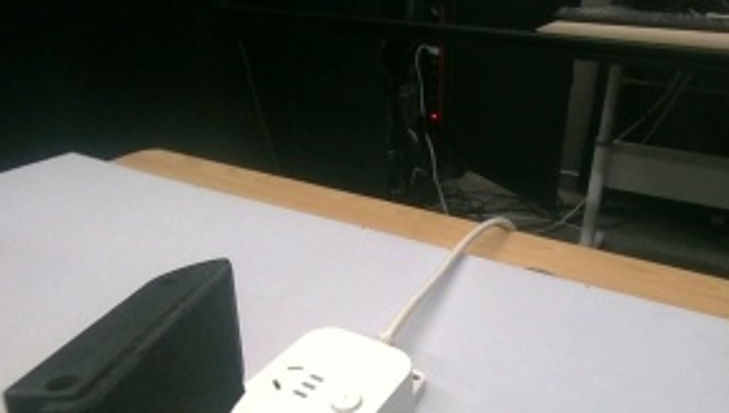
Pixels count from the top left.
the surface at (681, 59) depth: 950 millimetres.
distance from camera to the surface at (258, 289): 407 millimetres.
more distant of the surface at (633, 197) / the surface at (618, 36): The surface at (633, 197).
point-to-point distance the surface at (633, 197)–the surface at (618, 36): 962 millimetres.
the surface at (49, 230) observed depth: 504 millimetres.
